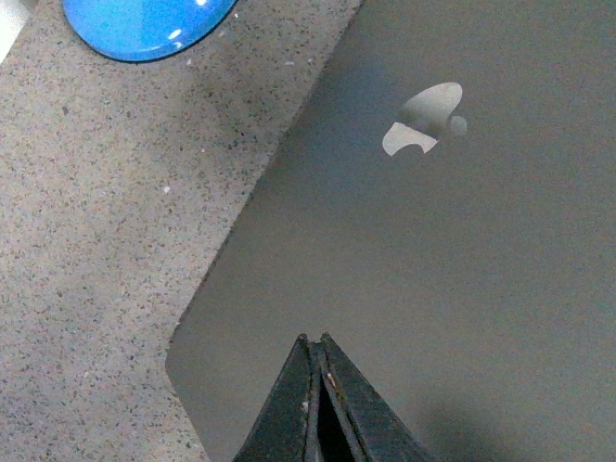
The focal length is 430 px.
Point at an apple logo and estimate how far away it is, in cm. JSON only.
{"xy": [419, 125], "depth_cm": 22.6}
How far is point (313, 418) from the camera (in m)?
0.072
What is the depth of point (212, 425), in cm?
22.9
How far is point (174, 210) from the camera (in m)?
0.262
